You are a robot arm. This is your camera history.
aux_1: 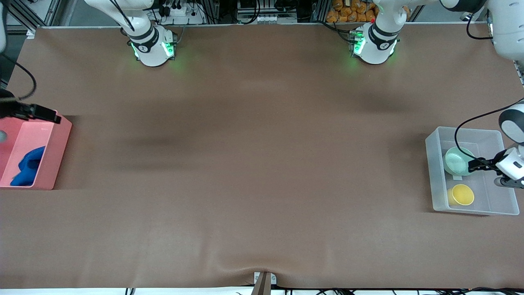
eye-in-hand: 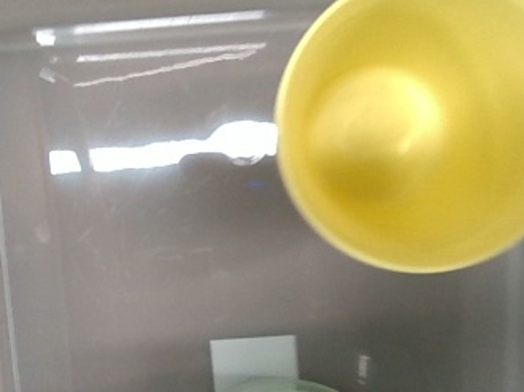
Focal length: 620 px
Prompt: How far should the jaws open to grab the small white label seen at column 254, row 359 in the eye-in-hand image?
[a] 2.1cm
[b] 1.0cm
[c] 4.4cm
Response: [a]

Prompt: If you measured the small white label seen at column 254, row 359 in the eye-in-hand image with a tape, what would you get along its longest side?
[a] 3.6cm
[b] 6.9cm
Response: [a]

